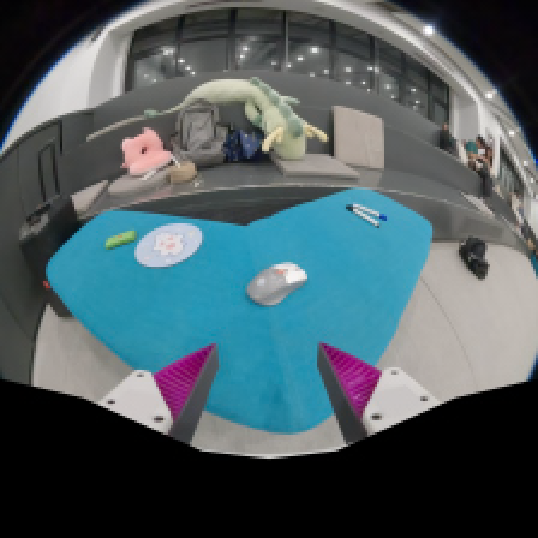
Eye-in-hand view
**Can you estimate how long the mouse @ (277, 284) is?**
It's 11.2 centimetres long.

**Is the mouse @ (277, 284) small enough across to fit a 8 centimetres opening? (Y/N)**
Y

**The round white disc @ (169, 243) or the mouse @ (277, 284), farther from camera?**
Probably the round white disc.

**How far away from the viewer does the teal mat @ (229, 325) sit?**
35.4 centimetres or so.

